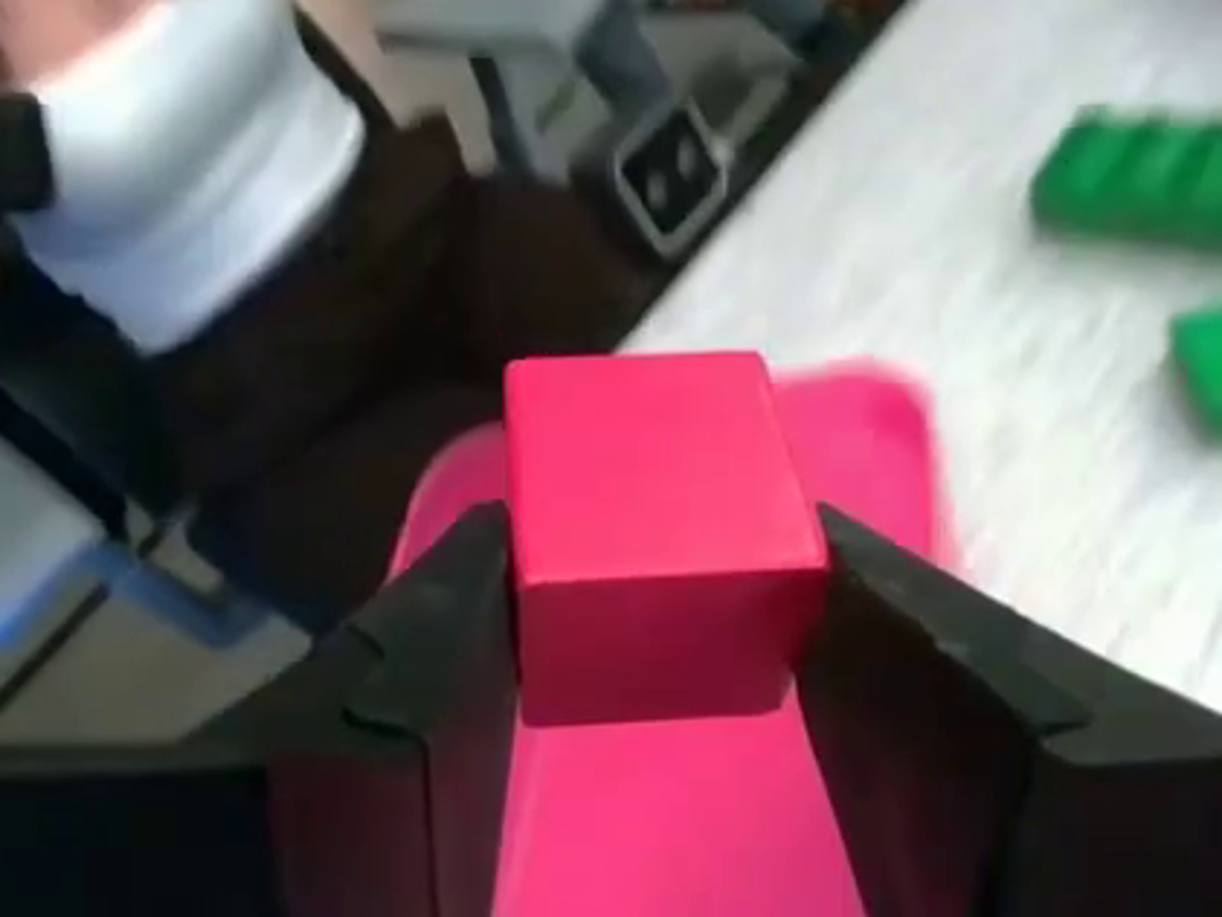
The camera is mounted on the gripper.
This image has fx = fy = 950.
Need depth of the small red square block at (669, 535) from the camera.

9.1 cm.

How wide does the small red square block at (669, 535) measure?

2.9 cm.

